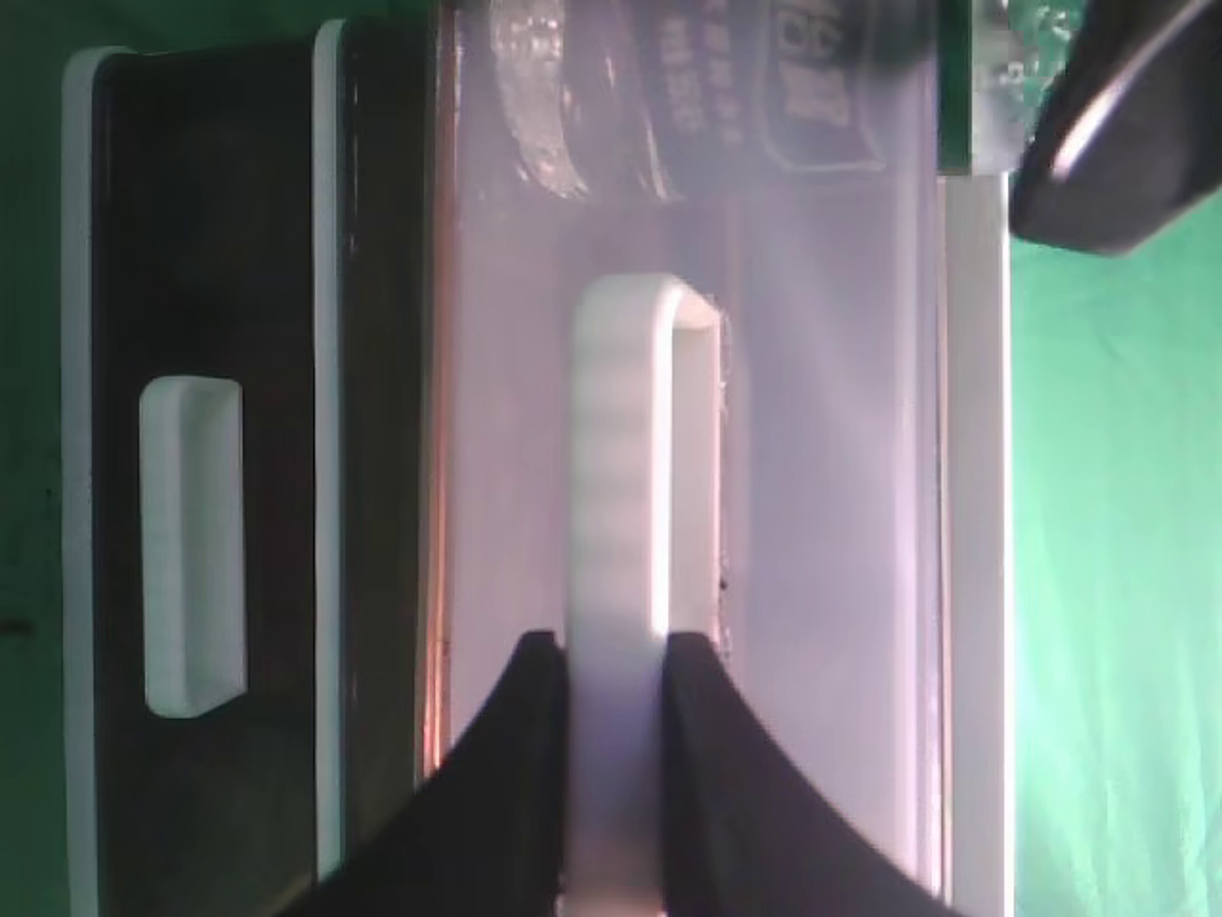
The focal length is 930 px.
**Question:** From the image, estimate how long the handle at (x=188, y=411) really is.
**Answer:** Lengthwise, the handle at (x=188, y=411) comes in at around 9.7 cm.

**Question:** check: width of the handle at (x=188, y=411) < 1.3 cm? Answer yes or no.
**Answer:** no

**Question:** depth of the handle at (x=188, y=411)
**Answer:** The distance from the camera to the handle at (x=188, y=411) is 27.3 cm.

